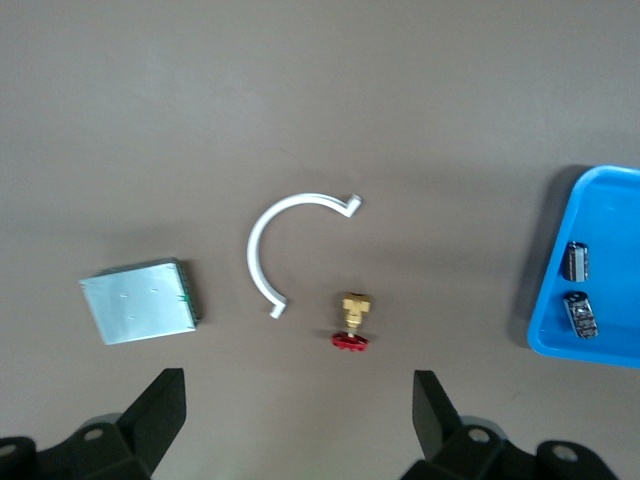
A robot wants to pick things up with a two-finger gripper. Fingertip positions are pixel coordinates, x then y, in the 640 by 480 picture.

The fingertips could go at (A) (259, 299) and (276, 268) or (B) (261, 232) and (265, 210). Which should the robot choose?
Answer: A

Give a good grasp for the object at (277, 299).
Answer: [[253, 214], [273, 227]]

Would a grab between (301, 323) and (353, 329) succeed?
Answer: No

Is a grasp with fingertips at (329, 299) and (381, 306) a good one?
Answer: Yes

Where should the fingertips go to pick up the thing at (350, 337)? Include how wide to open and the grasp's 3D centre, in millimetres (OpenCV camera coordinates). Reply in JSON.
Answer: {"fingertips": [[337, 316], [367, 318]], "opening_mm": 42, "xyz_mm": [41, 103, 543]}

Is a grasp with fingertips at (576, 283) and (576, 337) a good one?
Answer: Yes

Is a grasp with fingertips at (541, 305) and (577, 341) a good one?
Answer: No

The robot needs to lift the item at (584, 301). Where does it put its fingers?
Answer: [[551, 311], [592, 300]]

